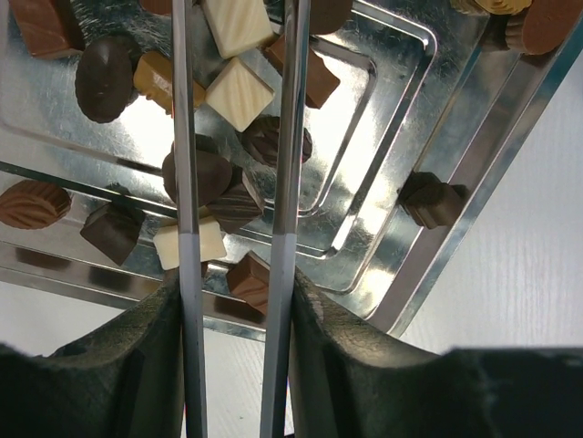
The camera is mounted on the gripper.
If each half of the frame held a separate inventory, which half's inventory, right or left, would be missing the tray located at 434,107? Answer: Left
Which side edge, right or left, could the tray located at 434,107 reach with the shorter sideways trip? Answer: Right
